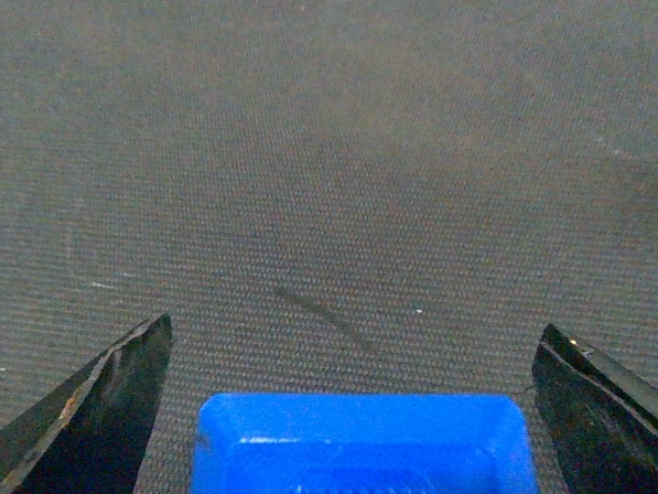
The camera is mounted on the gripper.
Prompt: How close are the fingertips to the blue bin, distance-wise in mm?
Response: Distance is 34 millimeters.

